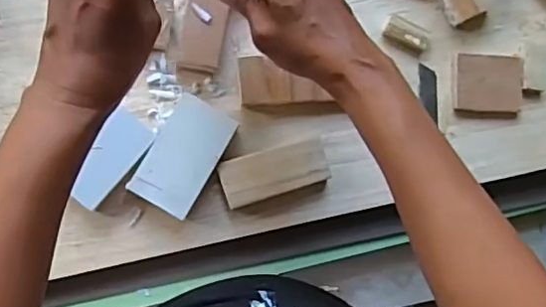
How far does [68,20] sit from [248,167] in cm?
20.6

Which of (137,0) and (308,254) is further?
(308,254)

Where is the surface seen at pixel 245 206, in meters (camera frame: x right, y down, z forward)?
(-0.023, 0.044, 0.473)

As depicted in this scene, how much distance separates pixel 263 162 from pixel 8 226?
0.722 ft

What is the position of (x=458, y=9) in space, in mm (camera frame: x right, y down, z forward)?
(166, -128, 511)

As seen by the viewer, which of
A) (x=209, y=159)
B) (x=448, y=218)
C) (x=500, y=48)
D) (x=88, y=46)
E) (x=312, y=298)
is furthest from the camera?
(x=500, y=48)

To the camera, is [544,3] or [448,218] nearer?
[448,218]

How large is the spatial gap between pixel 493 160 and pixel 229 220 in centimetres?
24.6

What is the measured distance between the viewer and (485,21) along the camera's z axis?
1.715 feet

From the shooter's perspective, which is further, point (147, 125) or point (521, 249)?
point (147, 125)

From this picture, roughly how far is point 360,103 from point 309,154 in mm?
133

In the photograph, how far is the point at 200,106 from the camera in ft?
1.504

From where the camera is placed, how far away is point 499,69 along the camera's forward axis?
0.516 m

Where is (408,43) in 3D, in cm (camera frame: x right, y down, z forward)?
(12.0, -9.8, 50.9)

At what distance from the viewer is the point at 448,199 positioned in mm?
332

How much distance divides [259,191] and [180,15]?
16.1 centimetres

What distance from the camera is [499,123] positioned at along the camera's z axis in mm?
519

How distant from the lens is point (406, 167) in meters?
0.340

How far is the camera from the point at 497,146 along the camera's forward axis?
516mm

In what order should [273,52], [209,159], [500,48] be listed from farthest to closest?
[500,48]
[209,159]
[273,52]

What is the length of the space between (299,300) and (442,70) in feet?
0.827

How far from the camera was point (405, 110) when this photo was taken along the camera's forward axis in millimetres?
344

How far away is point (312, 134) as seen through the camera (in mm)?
486
